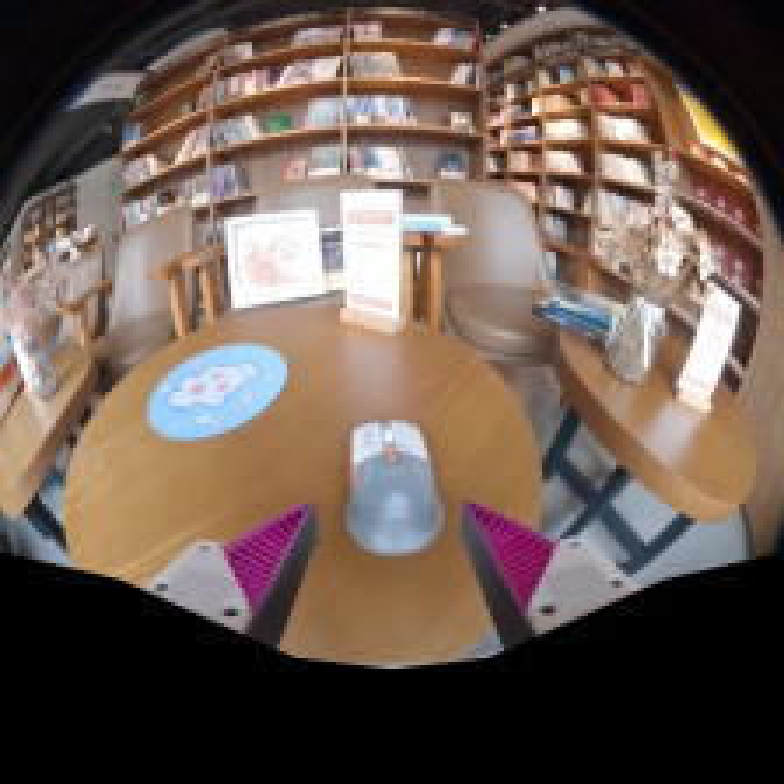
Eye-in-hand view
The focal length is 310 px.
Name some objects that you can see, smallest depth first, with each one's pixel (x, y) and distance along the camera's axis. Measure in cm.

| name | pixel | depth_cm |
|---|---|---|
| gray computer mouse | [393, 509] | 19.2 |
| blue round mouse pad | [211, 393] | 33.6 |
| glass vase | [635, 341] | 34.2 |
| white sign stand | [372, 222] | 38.6 |
| blue book | [411, 222] | 70.4 |
| white picture frame | [271, 257] | 79.5 |
| brown leather chair | [306, 194] | 88.4 |
| brown leather chair | [491, 285] | 100.4 |

